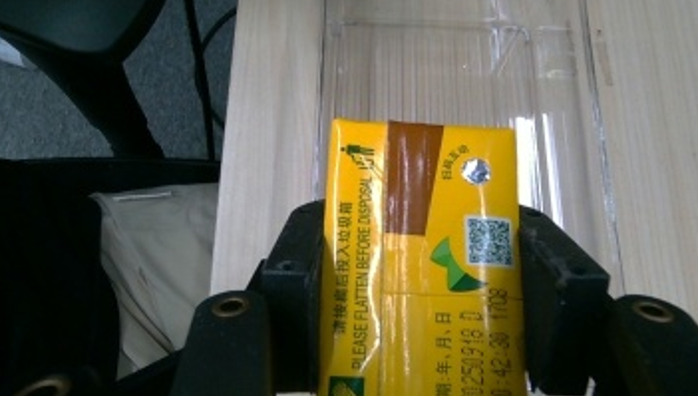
**Question:** What's the distance from my viewpoint to pixel (675, 114)?
1: 0.636m 2: 0.314m
**Answer:** 2

**Question:** How much further away from here is pixel (464, 30) than pixel (619, 233)?
1: 0.049m 2: 0.026m
**Answer:** 1

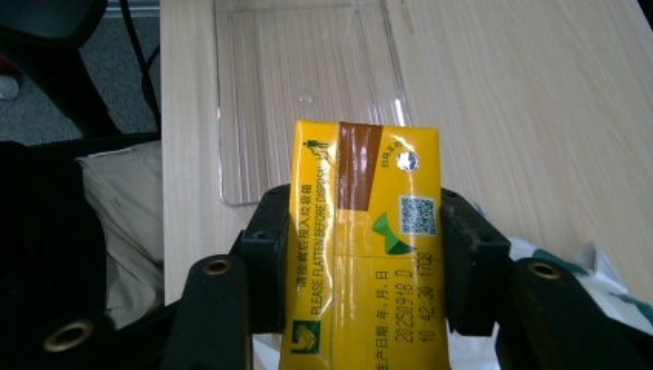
**Question:** What's the distance from my viewpoint to pixel (128, 45)?
1: 1.071m 2: 2.189m
**Answer:** 1

**Question:** How much further away from here is pixel (71, 222) than pixel (296, 208)?
1: 0.182m 2: 0.289m
**Answer:** 2

